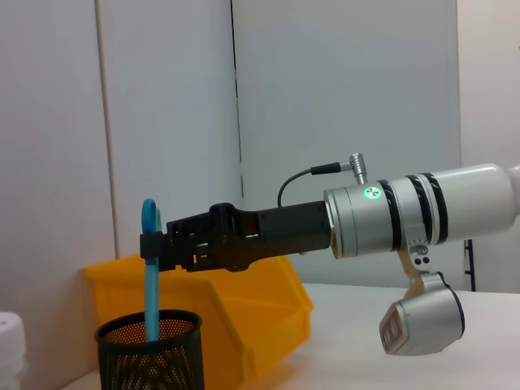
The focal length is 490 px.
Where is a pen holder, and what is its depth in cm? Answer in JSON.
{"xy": [166, 363], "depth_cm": 36.0}
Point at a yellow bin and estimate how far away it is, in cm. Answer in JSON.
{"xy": [255, 310], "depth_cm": 58.5}
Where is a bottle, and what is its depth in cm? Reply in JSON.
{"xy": [13, 366], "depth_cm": 16.7}
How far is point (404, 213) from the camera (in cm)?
39.4
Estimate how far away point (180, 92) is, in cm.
76.0
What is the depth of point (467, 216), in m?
0.39
